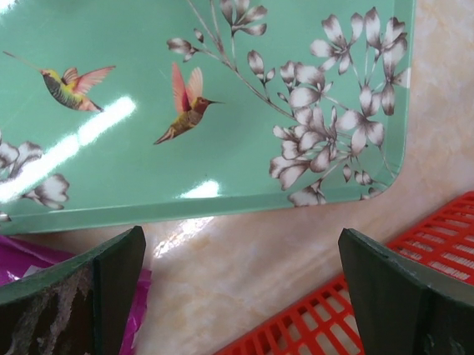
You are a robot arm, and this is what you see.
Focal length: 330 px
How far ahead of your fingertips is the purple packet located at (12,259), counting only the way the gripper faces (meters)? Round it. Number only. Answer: 0.03
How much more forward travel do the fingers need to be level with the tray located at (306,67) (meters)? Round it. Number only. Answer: 0.20
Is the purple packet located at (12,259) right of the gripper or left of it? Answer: left
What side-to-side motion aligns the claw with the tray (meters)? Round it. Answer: right 0.06
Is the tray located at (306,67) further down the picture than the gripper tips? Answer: no
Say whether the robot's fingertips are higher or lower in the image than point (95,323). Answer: higher
